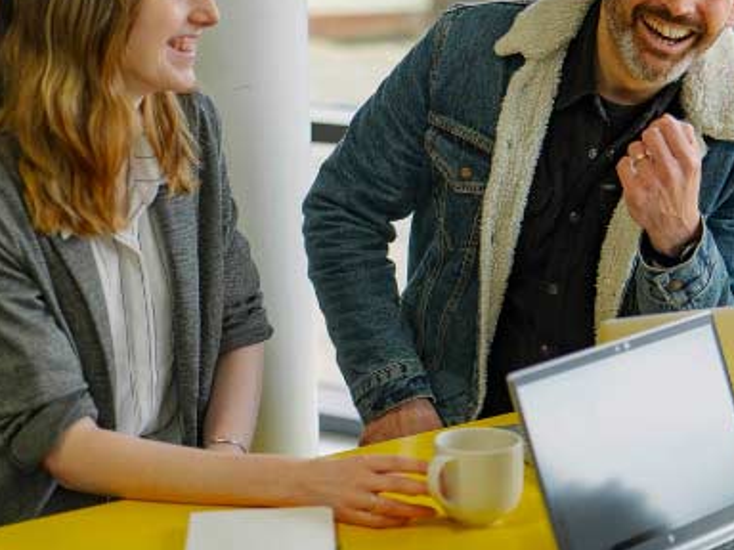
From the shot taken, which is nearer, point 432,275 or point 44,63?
point 44,63

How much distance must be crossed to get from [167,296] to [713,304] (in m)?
0.71

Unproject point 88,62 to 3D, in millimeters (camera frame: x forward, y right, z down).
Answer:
(2371, -325, -250)

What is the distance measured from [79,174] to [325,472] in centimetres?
48

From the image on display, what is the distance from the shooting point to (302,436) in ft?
11.1

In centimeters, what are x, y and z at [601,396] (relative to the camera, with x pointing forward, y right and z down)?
(188, 22, 11)

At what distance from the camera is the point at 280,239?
10.9ft

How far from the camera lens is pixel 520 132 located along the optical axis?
2770 millimetres

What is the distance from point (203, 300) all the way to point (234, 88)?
76 cm

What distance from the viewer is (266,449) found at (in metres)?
3.30

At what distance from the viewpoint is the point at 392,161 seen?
2881 millimetres

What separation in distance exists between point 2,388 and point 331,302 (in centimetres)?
72

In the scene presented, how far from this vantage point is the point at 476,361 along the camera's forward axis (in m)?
2.80

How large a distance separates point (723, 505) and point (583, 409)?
0.81 feet

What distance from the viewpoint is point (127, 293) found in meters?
2.41

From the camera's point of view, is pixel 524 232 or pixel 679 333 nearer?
pixel 679 333

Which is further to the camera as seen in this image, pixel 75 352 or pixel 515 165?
pixel 515 165

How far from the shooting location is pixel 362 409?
2806 mm

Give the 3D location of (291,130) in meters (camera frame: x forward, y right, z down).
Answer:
(3.33, -0.12, -0.24)

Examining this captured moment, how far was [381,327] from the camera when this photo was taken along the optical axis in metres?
2.83

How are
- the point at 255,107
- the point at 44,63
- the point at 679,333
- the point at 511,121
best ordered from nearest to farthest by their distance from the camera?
the point at 679,333, the point at 44,63, the point at 511,121, the point at 255,107

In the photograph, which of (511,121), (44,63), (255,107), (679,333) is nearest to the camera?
(679,333)

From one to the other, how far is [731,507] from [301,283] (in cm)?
150
